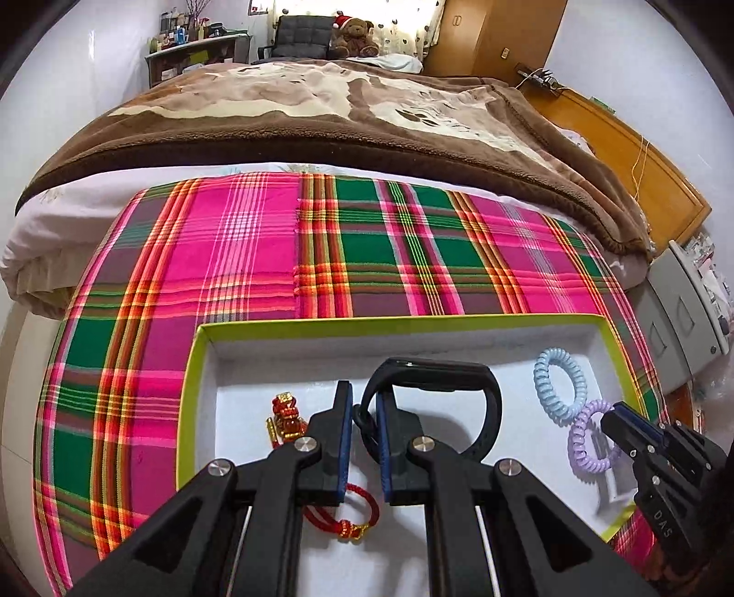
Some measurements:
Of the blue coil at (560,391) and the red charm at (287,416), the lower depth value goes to the red charm.
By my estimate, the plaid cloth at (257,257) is 17.6 centimeters from the camera.
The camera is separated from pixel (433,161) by 35.4 centimeters.
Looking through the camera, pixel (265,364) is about 13.2 centimeters away.
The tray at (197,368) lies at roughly 10.4 centimeters from the camera.
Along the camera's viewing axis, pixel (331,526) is 9.3 centimeters out.
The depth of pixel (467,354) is 15.6 centimeters.
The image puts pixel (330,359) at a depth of 13.8 centimeters.
